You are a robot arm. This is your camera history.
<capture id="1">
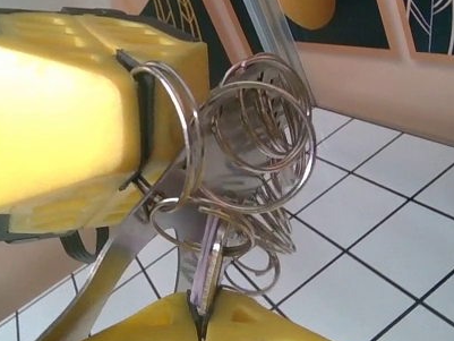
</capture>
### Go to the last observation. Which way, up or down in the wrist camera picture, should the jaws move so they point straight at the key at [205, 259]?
up

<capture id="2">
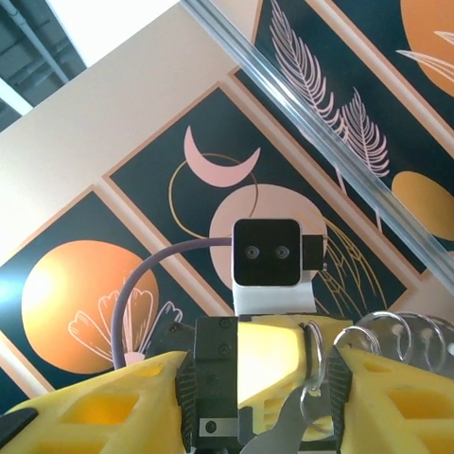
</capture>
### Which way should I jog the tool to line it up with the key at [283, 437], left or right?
right

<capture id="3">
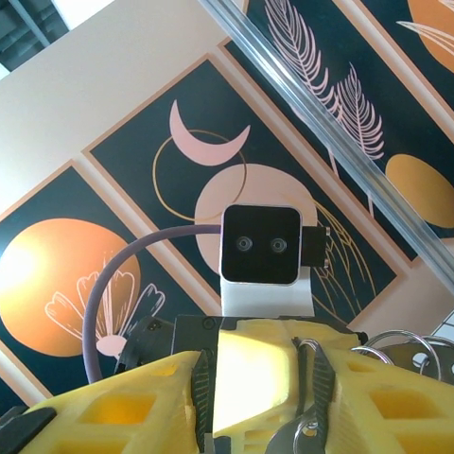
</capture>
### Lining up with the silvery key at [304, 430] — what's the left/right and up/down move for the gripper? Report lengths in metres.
right 0.013, down 0.032

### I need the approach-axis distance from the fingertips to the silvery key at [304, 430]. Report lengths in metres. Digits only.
0.006

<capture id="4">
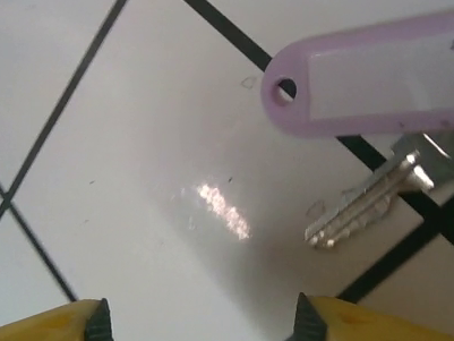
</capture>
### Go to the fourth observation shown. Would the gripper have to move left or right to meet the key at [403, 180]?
right

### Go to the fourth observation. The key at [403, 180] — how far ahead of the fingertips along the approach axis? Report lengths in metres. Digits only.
0.013

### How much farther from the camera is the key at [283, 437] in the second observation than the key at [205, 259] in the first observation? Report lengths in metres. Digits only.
0.069

